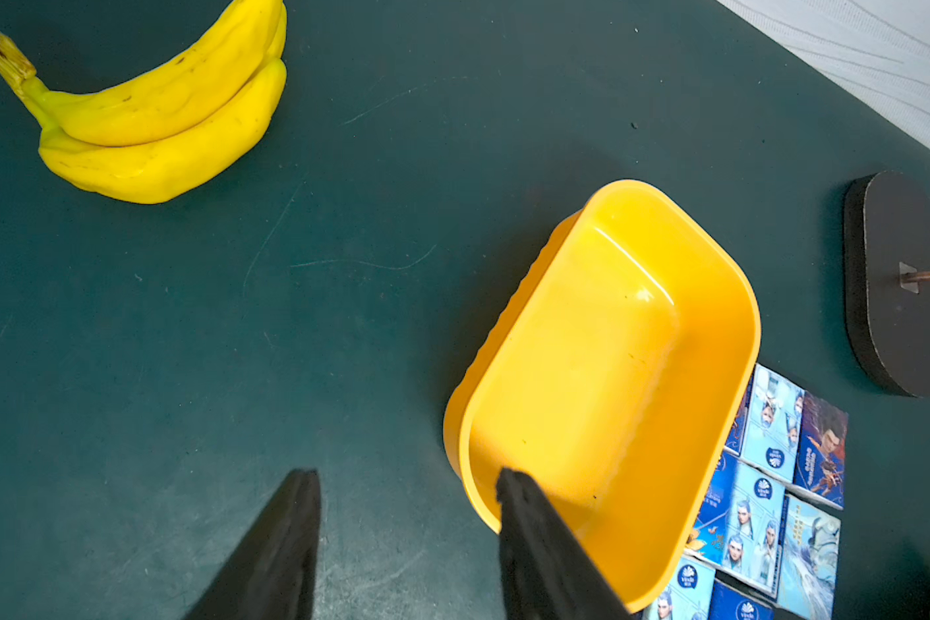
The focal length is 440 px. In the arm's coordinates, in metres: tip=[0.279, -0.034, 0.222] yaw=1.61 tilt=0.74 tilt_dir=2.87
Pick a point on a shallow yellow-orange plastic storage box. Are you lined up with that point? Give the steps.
Shallow yellow-orange plastic storage box: at (599, 393)
Where the gripper would land if it went straight down: (325, 406)
Offset right in the image ≈ 0.207 m
Offset up in the image ≈ 0.005 m
Image right, in the arm's axes = (cos(yaw), sin(yaw)) = (cos(1.61), sin(1.61)) = (-0.039, 0.999)
Image up, in the arm's axes = (-sin(yaw), cos(yaw)) = (-0.999, -0.039)
Move = offset right * image right + offset up * image up = 0.207 * (-0.039, 0.999) + 0.005 * (-0.999, -0.039) = (-0.013, 0.207) m
Goal = tip + move = (0.279, -0.034) + (-0.013, 0.207) = (0.266, 0.173) m
Distance to move = sqrt((-0.013)^2 + 0.207^2) = 0.207 m
Lined up (within 0.02 m)? 0.207 >= 0.02, so no
